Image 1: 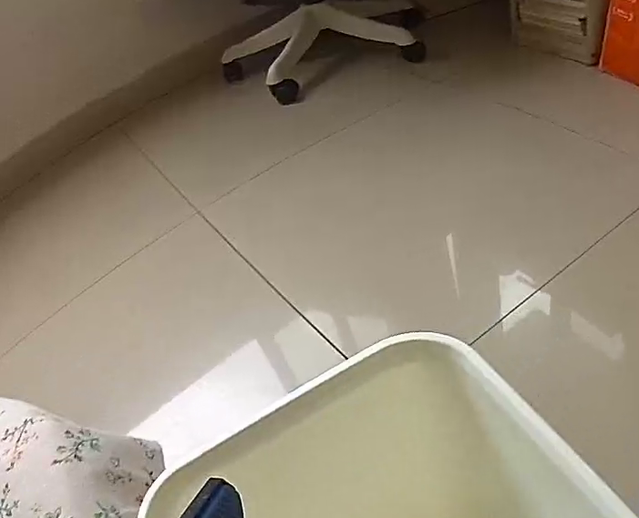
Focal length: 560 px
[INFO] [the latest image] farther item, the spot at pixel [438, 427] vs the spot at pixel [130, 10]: the spot at pixel [130, 10]
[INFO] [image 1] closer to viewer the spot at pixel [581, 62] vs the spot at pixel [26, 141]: the spot at pixel [581, 62]
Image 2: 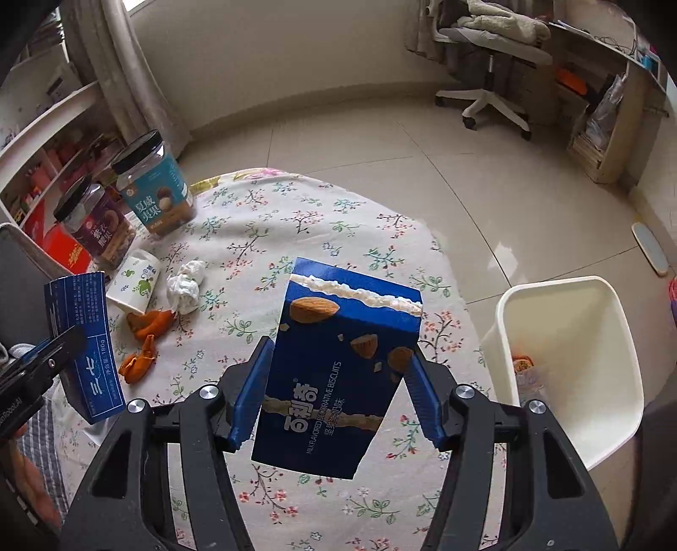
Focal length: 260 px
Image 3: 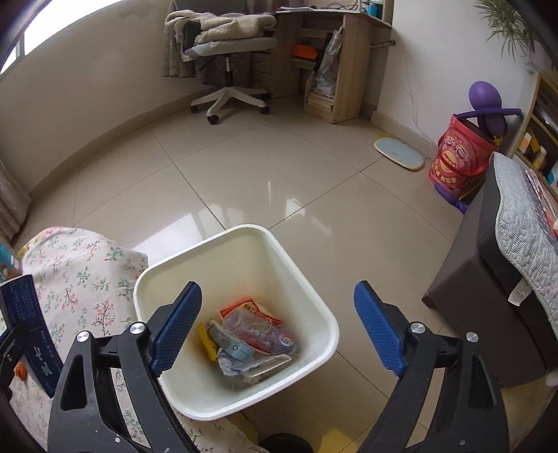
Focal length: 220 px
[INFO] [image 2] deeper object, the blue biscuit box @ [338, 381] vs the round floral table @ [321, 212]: the round floral table
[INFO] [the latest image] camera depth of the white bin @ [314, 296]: 25.0cm
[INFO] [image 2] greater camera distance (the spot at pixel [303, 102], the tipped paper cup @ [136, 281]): the spot at pixel [303, 102]
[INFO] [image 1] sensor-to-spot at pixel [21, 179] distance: 151.2cm
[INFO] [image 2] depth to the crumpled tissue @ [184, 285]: 26.3cm
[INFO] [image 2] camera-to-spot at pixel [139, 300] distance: 25.8cm
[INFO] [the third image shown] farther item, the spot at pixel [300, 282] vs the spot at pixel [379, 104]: the spot at pixel [379, 104]
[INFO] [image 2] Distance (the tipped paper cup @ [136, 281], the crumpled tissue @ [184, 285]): 8.2cm
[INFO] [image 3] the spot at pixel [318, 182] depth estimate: 80.4cm
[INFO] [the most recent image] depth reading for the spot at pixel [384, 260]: 58.9cm
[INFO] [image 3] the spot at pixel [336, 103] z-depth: 105.1cm
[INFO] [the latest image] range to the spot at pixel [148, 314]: 24.3cm
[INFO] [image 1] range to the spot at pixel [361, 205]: 92.0cm
